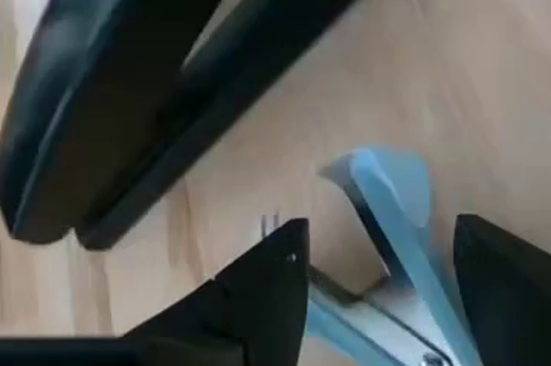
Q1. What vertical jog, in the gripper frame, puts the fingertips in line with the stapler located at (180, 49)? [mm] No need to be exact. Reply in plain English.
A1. To bring the jaws onto the stapler located at (180, 49) vertically in the wrist view, the gripper should travel 36 mm up.

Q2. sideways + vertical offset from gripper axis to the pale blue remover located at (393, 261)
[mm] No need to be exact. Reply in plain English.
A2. In the wrist camera view, aligning the jaws with the pale blue remover located at (393, 261) takes a move of 2 mm to the right and 2 mm down.

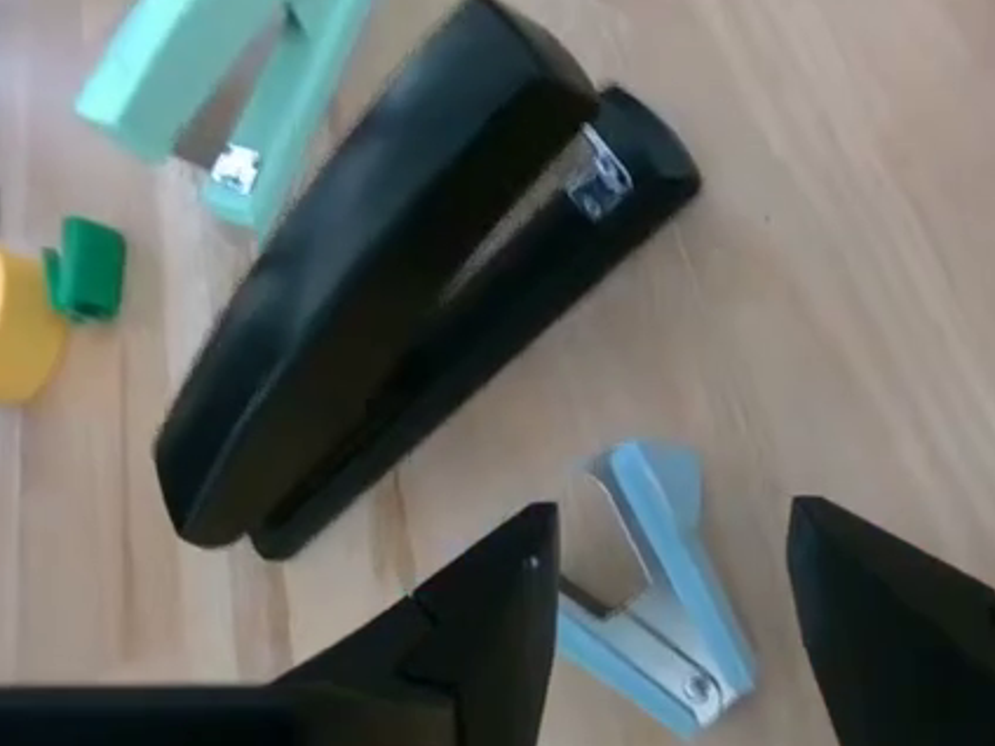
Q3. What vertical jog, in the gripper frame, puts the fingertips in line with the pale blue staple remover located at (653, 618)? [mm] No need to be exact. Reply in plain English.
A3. To bring the jaws onto the pale blue staple remover located at (653, 618) vertically in the wrist view, the gripper should travel 34 mm down.

